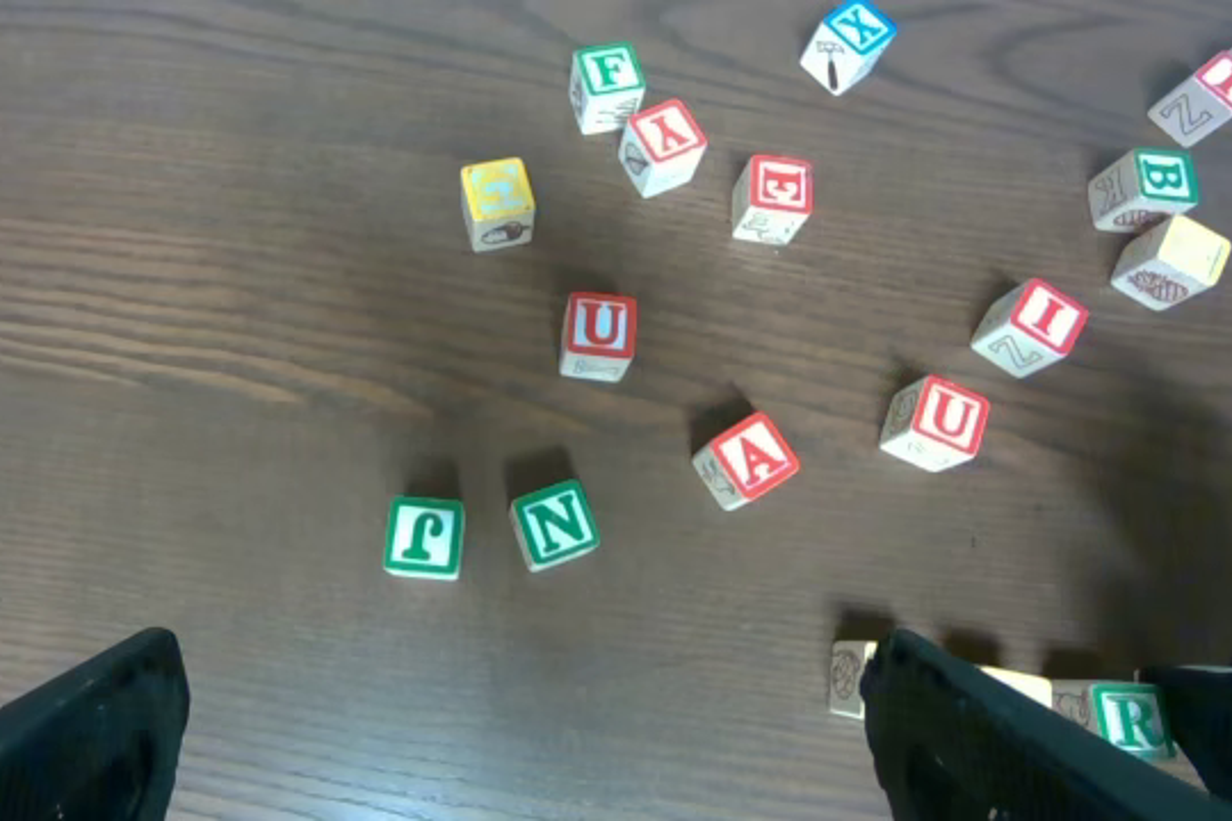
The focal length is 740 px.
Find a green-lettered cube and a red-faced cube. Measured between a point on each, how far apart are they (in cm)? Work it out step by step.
Green-lettered cube: at (425, 523), depth ≈ 30.2 cm
Red-faced cube: at (744, 464), depth ≈ 31.6 cm
Difference in the image plane ≈ 13.6 cm
Depth difference = 31.6 − 30.2 = 1.4 cm
Total distance = √(difference in the image plane² + depth difference²) = √(13.6² + 1.4²) = 13.7 cm
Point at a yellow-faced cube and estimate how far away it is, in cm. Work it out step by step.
Pixel: (496, 181)
Edge pixels: (490, 163), (506, 244)
Size in pixels = √((506 − 490)² + (244 − 163)²) = 83 px
True size ≈ 3.8 cm
Depth = focal length × true size ÷ size in pixels = 740 × 3.8 ÷ 83 = 33.9 cm
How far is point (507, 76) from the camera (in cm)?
40.7
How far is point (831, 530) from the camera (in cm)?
34.0
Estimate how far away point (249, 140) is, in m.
0.388
